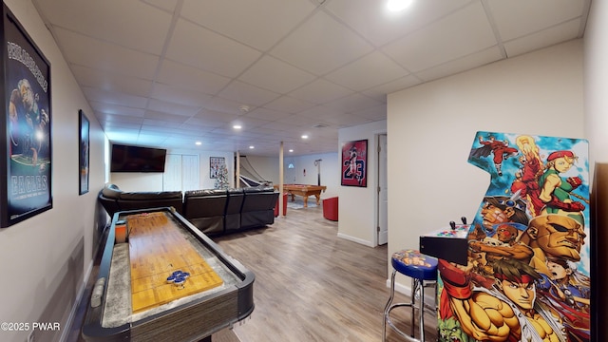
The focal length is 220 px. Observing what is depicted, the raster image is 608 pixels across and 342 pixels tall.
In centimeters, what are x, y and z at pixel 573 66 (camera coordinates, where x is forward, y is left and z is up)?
(156, -191, 74)

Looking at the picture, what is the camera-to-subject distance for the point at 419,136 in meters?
2.35

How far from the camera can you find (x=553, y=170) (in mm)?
1097

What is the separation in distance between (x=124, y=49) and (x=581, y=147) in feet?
9.65

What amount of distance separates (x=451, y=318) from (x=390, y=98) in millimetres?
2165

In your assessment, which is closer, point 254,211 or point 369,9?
point 369,9

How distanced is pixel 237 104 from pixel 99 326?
271 centimetres

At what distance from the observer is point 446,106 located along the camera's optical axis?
2.16 metres

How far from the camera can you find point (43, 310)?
138 cm

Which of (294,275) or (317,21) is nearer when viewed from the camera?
(317,21)

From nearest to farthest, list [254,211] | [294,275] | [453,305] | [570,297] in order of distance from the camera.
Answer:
1. [570,297]
2. [453,305]
3. [294,275]
4. [254,211]

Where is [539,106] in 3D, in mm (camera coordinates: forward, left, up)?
(1688, -1813, 495)

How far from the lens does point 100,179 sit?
438cm

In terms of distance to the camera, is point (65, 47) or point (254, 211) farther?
point (254, 211)

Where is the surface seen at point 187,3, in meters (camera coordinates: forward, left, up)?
(1.25, 0.66, 0.96)

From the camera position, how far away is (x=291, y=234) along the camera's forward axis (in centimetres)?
487

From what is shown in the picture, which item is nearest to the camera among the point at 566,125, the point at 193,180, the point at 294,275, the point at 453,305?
the point at 453,305

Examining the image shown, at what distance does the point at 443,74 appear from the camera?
210 centimetres

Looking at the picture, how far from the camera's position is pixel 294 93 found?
2617 millimetres

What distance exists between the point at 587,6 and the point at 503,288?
1660mm

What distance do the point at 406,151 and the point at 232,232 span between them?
4007 mm

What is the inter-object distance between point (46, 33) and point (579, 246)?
3253 mm

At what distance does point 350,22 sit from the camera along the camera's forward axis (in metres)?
1.39
